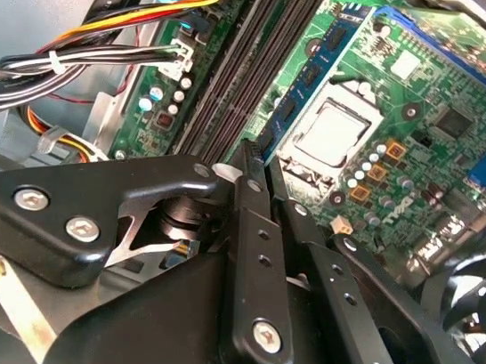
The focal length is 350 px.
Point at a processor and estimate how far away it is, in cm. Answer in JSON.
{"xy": [332, 128], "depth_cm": 22.0}
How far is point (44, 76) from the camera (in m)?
0.158
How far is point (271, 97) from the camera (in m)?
0.215
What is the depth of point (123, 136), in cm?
22.9
